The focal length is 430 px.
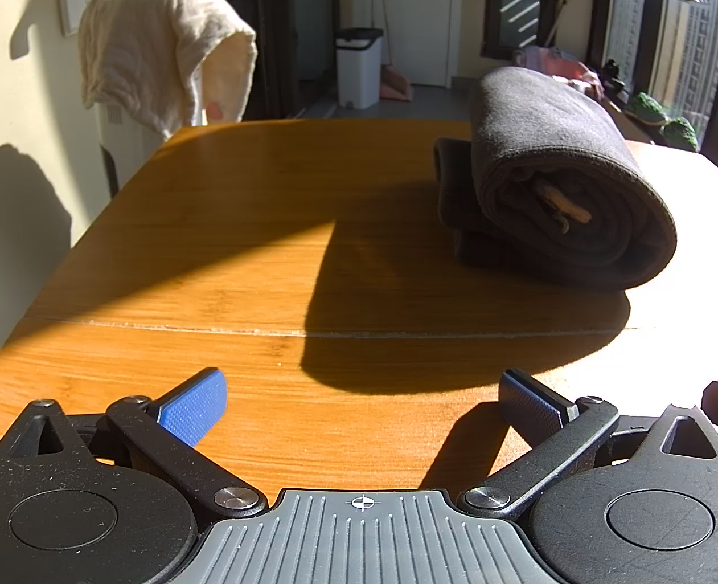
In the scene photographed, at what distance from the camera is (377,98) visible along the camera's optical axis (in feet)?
6.846

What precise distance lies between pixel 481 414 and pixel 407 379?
32mm

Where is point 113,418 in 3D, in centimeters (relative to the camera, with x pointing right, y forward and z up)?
(-5.5, 8.2, -2.9)

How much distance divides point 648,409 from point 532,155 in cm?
12.0

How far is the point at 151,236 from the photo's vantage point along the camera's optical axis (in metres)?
0.242

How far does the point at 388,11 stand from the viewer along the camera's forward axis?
6.706 ft

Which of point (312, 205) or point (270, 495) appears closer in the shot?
point (270, 495)

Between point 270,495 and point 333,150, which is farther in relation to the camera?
point 333,150

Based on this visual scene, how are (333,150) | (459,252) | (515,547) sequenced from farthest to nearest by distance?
(333,150) → (459,252) → (515,547)

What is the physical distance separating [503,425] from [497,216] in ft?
0.305

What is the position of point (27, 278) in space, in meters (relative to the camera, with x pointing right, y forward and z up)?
(-0.474, 0.476, 0.012)

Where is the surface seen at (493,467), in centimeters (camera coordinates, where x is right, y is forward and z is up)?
(4.7, 13.6, -6.2)

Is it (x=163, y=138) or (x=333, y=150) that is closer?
(x=333, y=150)

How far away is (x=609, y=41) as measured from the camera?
185.2 centimetres

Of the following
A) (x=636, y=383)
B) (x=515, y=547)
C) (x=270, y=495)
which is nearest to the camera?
(x=515, y=547)

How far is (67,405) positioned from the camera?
148mm

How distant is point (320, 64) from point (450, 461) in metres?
2.287

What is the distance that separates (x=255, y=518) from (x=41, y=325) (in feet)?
0.648

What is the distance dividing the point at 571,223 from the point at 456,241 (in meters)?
0.061

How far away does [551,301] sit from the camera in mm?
197

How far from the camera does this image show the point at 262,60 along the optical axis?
1.525 m

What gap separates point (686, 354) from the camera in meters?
0.166

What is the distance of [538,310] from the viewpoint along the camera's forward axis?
7.60 inches
